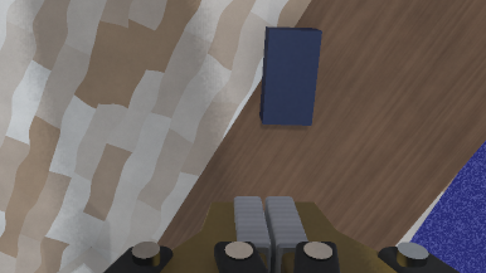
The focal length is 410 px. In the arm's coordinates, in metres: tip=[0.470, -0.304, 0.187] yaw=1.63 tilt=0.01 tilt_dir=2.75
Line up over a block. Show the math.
Block: pixel (290, 76)
Spot straight below the gripper: (225, 52)
Error right in the image ~ 0.051 m
Error up in the image ~ -0.015 m
Image right, in the arm's axes = (cos(yaw), sin(yaw)) = (cos(1.63), sin(1.63)) = (-0.059, 0.998)
Image up, in the arm's axes = (-sin(yaw), cos(yaw)) = (-0.998, -0.059)
Move = error right * image right + error up * image up = 0.051 * (-0.059, 0.998) + (-0.015) * (-0.998, -0.059) = (0.012, 0.052) m
Goal = tip + move = (0.470, -0.304) + (0.012, 0.052) = (0.482, -0.252) m
Length of the move = sqrt(0.012**2 + 0.052**2) = 0.053 m
Already lined up (within 0.02 m)? 0.053 >= 0.02, so no
